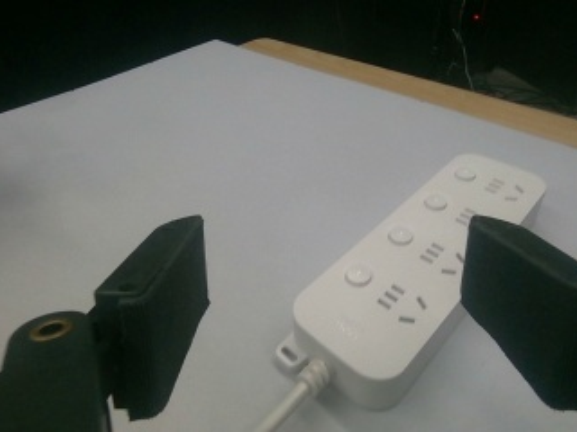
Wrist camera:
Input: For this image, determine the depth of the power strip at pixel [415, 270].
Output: 22.1 cm
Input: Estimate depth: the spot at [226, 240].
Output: 29.6 cm
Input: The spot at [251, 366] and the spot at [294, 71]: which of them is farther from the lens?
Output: the spot at [294, 71]
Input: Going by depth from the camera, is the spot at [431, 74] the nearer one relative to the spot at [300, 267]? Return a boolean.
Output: false
